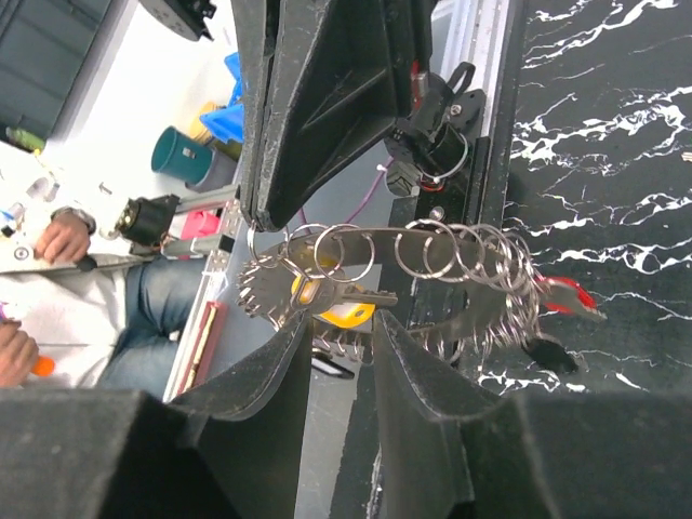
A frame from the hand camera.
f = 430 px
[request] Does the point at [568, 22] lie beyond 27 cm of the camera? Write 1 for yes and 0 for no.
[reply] 1
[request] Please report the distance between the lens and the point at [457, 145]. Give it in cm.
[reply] about 50.5 cm
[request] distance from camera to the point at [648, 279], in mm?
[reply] about 357 mm
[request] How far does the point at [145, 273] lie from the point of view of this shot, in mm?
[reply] about 1033 mm
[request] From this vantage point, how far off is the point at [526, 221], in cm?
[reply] about 44.9 cm
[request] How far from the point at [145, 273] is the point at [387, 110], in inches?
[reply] about 39.3 in
